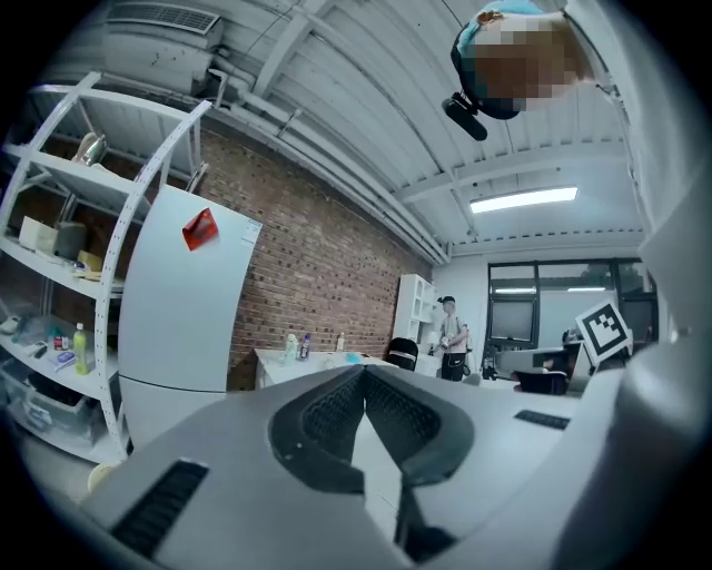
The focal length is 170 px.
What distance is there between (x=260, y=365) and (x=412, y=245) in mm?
2816

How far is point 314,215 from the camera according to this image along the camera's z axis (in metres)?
1.587

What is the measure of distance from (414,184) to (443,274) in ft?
6.754

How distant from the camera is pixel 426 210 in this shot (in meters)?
2.396

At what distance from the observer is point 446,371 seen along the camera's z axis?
209.5cm

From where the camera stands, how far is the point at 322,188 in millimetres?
1647

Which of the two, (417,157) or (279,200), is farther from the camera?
(417,157)

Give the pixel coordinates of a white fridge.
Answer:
(183, 317)

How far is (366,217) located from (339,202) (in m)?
0.442

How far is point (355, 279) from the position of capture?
195.7 cm

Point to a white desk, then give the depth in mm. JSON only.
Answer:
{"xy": [300, 362], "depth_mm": 1166}

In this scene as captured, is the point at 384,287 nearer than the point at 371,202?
No

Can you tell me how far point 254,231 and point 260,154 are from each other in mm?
1117

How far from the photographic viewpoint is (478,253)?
282.9 cm

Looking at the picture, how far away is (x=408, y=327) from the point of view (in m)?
2.201

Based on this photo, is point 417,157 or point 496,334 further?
point 496,334

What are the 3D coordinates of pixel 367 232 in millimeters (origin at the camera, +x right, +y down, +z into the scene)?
(119, -676, 2123)

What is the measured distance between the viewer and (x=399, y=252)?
263.5cm

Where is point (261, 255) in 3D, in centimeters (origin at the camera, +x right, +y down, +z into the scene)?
(-78.5, -23.5, 125.5)
